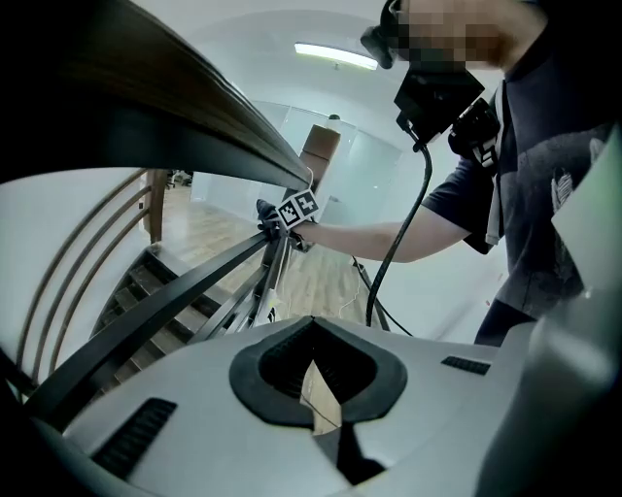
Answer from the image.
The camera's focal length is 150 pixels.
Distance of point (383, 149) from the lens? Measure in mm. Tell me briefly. Point (383, 149) lies at roughly 2113 mm from the camera.
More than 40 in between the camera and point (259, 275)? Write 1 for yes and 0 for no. 0
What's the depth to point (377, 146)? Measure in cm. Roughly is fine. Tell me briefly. Point (377, 146) lies at roughly 211 cm from the camera.
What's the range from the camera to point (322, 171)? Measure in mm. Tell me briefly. Looking through the camera, point (322, 171) is about 675 mm away.
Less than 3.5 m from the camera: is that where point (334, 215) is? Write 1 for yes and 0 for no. 1
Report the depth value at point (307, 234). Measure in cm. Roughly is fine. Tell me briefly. Point (307, 234) has a depth from the camera of 37 cm.
